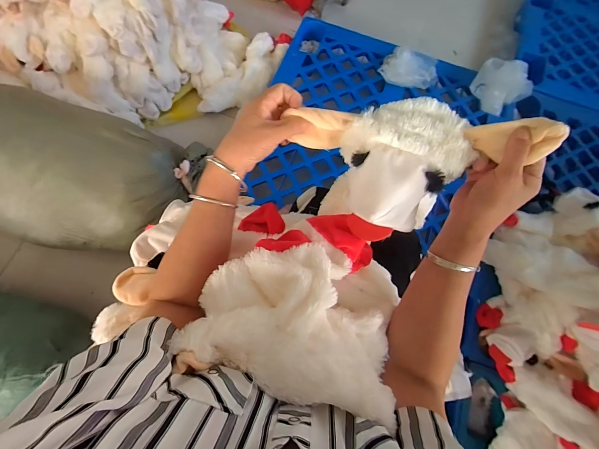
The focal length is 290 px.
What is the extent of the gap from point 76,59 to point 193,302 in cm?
126.3

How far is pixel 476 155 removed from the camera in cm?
36.1

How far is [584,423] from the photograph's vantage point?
0.73 m

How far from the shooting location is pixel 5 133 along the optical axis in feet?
2.87

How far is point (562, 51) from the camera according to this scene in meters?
1.60

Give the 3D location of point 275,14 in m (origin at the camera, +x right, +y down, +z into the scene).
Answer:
(-0.134, -1.178, 1.646)

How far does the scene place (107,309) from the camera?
468mm

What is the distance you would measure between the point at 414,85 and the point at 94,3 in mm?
1247

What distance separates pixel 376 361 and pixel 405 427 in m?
0.07

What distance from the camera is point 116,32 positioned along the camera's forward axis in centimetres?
106.6

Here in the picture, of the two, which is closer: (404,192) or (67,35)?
(404,192)

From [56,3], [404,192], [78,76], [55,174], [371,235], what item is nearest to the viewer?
[404,192]

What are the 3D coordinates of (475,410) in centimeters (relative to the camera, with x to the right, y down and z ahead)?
(54.2, 57.4, 90.7)

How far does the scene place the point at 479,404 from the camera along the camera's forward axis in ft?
3.09

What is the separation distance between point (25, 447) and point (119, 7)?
135.2 cm

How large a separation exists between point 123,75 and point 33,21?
0.31 meters

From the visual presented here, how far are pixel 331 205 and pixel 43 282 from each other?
4.202 ft

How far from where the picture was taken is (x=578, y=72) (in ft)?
5.35

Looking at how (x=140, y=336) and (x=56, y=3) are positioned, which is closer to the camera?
(x=140, y=336)

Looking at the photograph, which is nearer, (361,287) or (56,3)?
(361,287)

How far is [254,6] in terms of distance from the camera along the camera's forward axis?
1638 millimetres

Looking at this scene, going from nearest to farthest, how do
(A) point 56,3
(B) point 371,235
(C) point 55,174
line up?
(B) point 371,235, (C) point 55,174, (A) point 56,3

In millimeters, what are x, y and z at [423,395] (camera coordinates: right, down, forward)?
(150, 206, 354)
